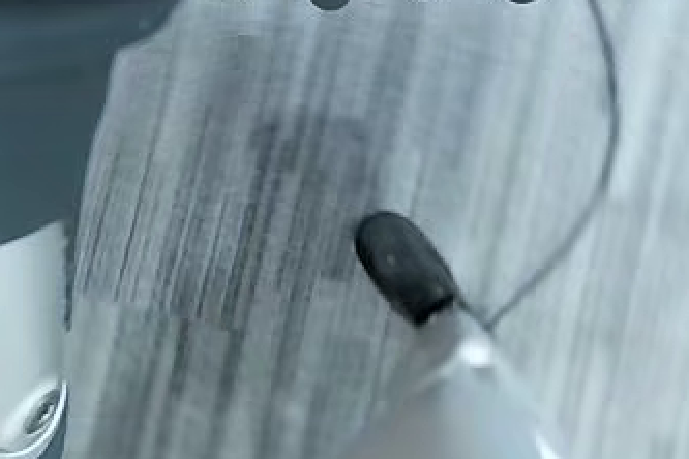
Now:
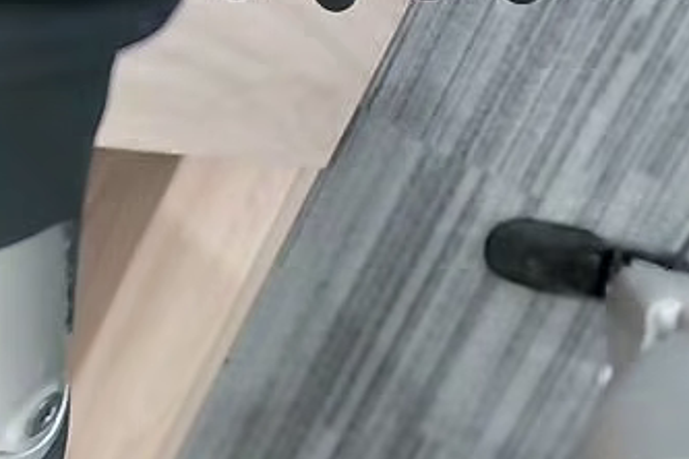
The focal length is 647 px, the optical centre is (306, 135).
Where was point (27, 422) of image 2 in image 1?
on the gripper
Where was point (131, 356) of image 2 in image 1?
out of view
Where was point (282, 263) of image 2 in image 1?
out of view
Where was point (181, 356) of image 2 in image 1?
out of view
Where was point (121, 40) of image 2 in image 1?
on the gripper
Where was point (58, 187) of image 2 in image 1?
on the gripper
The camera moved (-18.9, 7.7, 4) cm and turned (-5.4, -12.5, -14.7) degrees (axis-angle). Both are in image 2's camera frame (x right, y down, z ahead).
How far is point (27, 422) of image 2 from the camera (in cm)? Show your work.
Match in image 1: it moves with the camera, so can't triangulate
Estimated depth ~ 8.3 cm
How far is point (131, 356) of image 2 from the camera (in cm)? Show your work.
Match in image 1: out of view, so can't triangulate
Estimated depth ~ 65.2 cm
